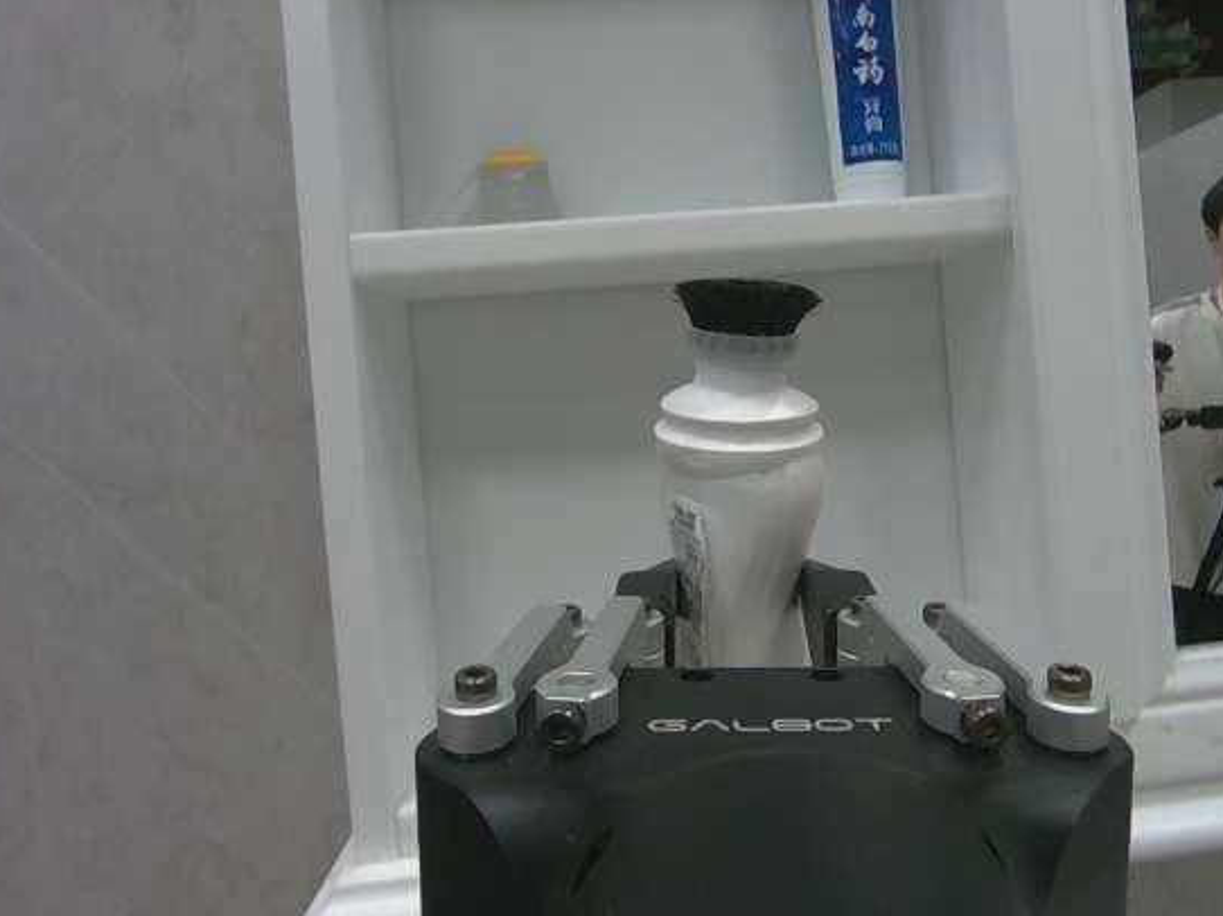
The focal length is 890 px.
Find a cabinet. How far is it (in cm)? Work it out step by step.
Pixel: (648, 249)
Edge pixels: (311, 369), (1145, 321)
Apparent size = √((1145 - 311)² + (369 - 321)²) = 835 px
True size ≈ 32.1 cm
Depth = focal length × true size / apparent size = 890 × 32.1 / 835 = 34.2 cm
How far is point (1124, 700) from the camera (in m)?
0.341
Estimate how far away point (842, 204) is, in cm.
35.3
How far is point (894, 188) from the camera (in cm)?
40.1
